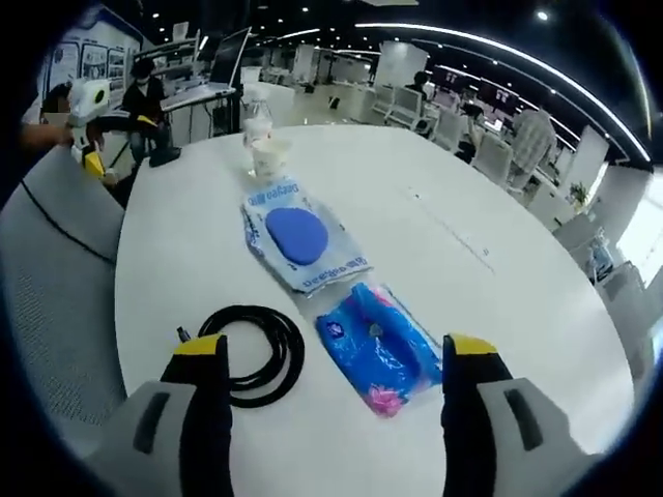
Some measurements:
Q1. If I'm looking through this camera, how far away is the spot at 398,265 (centimetres)?
A1. Roughly 31.0 cm.

Q2. What distance is the tissue packet at 381,346 from the camera at (centimetres)?
A2. Roughly 20.0 cm.

Q3. What's the z-distance of the wipes pack at 300,242 from the camera (centimetres)?
A3. Roughly 29.1 cm.

Q4. Is the spot at 432,111 nearer the camera than the spot at 213,200, or is it the reverse?
A4. The spot at 213,200.

Q5. From the camera, how far is the spot at 467,353 (centimetres)?
A5. Roughly 8.2 cm.

Q6. Guess how far the spot at 453,108 is from the lens. Measure in centimetres.
A6. Roughly 252.7 cm.

